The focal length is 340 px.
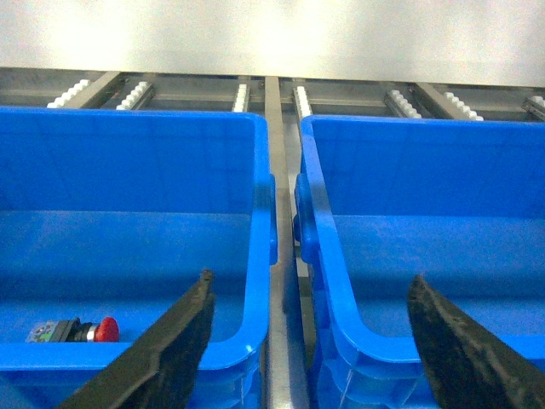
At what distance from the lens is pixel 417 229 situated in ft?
1.679

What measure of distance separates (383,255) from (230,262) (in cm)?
20.9

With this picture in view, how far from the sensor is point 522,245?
501 millimetres

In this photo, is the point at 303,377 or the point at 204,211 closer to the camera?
the point at 303,377

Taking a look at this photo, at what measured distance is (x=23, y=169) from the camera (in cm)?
45.5

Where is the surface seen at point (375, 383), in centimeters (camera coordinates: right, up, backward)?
(6.1, -10.8, -21.6)

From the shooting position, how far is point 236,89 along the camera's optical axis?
1008 millimetres

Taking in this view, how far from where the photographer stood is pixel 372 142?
450mm

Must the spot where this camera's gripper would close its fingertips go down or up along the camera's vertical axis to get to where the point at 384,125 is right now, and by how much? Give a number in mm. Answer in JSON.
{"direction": "up", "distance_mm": 135}

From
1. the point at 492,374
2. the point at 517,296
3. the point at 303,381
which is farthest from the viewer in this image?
the point at 517,296

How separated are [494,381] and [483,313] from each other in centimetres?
41.7

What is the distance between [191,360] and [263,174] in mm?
260

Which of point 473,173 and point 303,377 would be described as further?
point 473,173

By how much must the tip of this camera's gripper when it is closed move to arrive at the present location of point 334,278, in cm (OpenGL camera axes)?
(2.8, -2.1, -12.7)

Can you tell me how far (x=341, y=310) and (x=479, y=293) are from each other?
1.055 feet

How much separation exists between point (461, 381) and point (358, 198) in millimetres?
441

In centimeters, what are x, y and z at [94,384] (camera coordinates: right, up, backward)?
(-3.4, -3.1, -6.2)

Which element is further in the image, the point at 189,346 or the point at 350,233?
the point at 350,233

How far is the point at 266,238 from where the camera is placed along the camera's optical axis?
0.858ft

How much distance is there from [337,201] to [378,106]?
638mm

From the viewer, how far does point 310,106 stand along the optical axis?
3.290ft

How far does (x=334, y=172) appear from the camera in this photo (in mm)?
474

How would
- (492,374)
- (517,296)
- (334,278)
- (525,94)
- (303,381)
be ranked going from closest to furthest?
(492,374), (334,278), (303,381), (517,296), (525,94)

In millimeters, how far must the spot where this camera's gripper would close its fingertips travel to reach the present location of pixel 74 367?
143

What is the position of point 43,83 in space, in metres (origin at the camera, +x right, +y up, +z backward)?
(-0.688, 0.380, -0.984)

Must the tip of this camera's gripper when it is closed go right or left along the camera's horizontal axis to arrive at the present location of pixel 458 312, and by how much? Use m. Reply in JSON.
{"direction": "right", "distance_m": 0.035}

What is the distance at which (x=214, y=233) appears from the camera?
479mm
